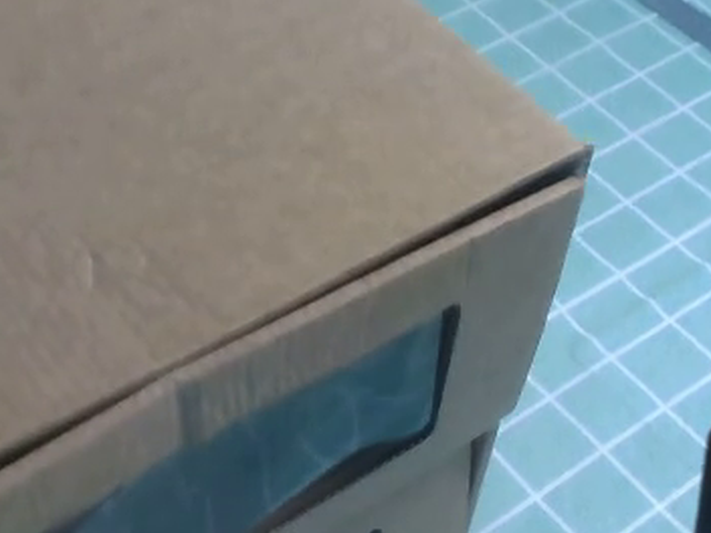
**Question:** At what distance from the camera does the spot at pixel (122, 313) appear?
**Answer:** The depth is 0.297 m.

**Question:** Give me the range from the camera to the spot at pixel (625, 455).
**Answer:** Its depth is about 0.637 m.

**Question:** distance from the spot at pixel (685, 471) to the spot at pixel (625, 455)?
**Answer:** About 0.031 m.

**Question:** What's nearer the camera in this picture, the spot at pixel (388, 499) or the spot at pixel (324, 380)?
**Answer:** The spot at pixel (324, 380), it seems.

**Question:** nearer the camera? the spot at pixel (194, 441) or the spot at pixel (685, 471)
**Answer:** The spot at pixel (194, 441) is in front.

